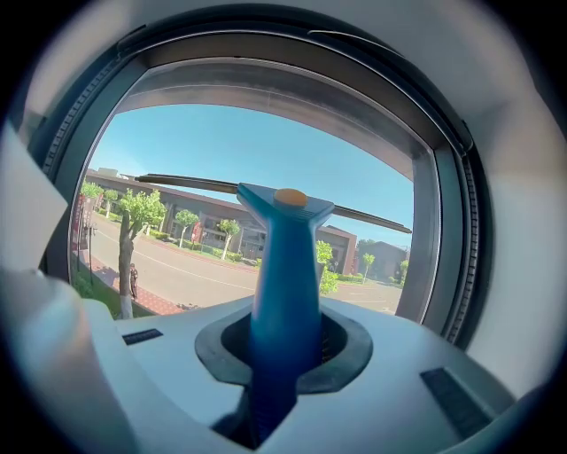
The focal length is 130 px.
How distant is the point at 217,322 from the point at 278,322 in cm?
3.1

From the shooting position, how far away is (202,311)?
63 mm

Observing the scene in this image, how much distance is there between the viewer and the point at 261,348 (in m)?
0.056

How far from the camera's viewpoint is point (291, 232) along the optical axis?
0.085 metres

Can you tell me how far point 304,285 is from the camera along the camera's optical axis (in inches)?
2.82

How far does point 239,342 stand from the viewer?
0.060 metres

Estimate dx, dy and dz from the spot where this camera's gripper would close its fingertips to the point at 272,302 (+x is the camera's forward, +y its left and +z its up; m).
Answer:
(-0.041, 0.000, 0.013)

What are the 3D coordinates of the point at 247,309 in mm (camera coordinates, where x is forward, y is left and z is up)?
(70, 22, -48)

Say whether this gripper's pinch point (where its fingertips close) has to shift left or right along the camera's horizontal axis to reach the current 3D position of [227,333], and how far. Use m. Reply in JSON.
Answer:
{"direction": "left", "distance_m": 0.022}

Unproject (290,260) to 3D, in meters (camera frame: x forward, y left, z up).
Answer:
(0.077, -0.003, -0.019)

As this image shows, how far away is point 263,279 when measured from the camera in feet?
0.239

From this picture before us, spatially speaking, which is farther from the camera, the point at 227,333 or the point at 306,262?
the point at 306,262

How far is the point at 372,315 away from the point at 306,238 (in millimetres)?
66

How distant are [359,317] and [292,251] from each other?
59 millimetres

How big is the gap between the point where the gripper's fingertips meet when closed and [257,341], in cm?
5.0

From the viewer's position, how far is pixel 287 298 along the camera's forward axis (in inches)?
2.63

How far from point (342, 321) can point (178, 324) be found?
86 millimetres

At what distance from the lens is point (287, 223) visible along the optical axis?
0.289 ft

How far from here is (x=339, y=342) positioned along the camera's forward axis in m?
0.055

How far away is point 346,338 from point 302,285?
3.6 cm

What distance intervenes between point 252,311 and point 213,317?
23 mm

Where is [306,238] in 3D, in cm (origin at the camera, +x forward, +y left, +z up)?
(8.6, -1.4, -0.7)
